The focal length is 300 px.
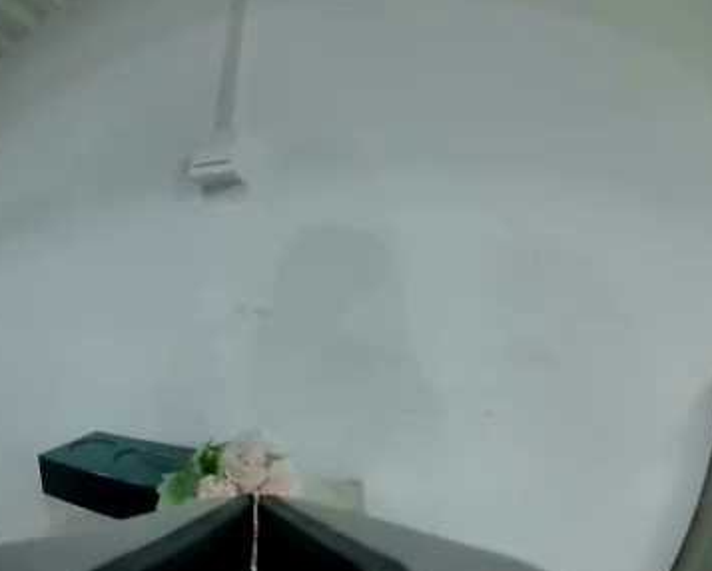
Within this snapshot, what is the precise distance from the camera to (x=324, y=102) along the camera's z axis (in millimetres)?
513

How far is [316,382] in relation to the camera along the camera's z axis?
1.412 ft

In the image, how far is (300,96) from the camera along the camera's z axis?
0.517 meters

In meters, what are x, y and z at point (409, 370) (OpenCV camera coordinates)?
(0.080, 0.119, 0.433)

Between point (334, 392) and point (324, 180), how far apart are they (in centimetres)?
32.9

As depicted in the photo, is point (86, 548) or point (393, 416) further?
point (393, 416)

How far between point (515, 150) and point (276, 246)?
42.3 cm

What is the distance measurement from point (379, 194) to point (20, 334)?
909 mm

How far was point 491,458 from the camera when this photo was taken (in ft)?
1.335

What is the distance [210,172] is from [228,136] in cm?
7.5

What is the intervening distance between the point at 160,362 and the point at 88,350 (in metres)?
0.199

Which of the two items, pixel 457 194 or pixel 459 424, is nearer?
pixel 459 424

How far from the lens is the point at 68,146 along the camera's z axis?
54.6 centimetres

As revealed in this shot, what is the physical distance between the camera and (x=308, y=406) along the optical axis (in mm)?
423

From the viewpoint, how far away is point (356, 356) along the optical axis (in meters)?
0.438

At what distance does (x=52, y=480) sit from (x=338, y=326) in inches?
20.31

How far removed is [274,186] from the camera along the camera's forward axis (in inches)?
19.19

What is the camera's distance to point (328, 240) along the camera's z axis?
0.469m

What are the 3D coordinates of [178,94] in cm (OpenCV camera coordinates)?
(-34.4, -43.2, 53.8)

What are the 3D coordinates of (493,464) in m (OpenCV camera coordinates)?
(0.219, 0.249, 0.405)

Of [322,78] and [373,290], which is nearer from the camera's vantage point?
[373,290]
